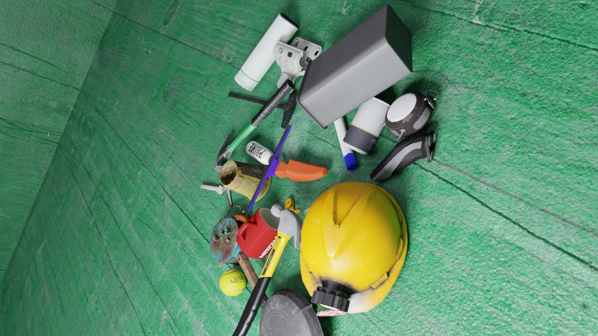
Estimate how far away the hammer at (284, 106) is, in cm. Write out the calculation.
Edges: (227, 95), (296, 94)
Actual span across the view ≈ 19.8 cm
Span in the image = √((296 − 227)² + (95 − 94)²) = 69 px
Focal length ≈ 430 px
Depth = focal length × actual span / span in the image = 430 × 19.8 / 69 = 123.4 cm
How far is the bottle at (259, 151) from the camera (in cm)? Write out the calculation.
Edges: (246, 144), (271, 160)
Actual span across the view ≈ 7.8 cm
Span in the image = √((271 − 246)² + (160 − 144)²) = 30 px
Depth = focal length × actual span / span in the image = 430 × 7.8 / 30 = 111.8 cm
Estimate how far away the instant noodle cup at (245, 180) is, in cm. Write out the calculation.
Edges: (219, 174), (271, 183)
Actual span across the view ≈ 13.6 cm
Span in the image = √((271 − 219)² + (183 − 174)²) = 53 px
Depth = focal length × actual span / span in the image = 430 × 13.6 / 53 = 110.3 cm
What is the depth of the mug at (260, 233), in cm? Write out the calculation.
Edges: (270, 210), (243, 253)
Actual span across the view ≈ 12.1 cm
Span in the image = √((270 − 243)² + (253 − 210)²) = 51 px
Depth = focal length × actual span / span in the image = 430 × 12.1 / 51 = 102.0 cm
